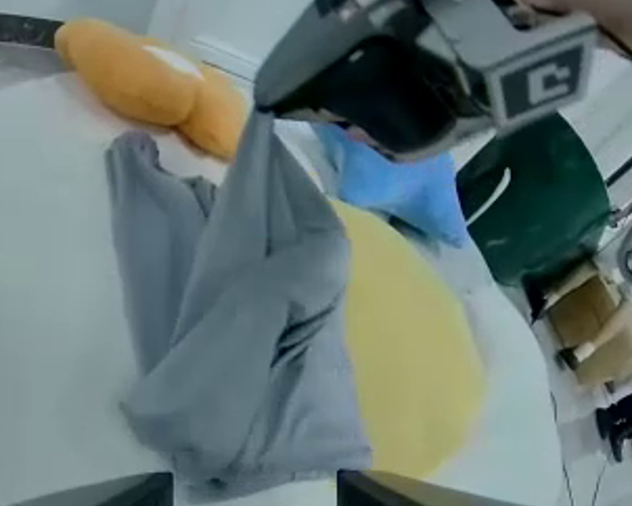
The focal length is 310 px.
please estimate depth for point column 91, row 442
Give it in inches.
about 4.4 in
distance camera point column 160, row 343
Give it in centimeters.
about 16.8 cm
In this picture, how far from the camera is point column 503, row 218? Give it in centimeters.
about 135.2 cm
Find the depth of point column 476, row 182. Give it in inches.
about 56.3 in
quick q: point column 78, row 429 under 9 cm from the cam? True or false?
false
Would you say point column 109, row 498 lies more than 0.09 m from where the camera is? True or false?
false
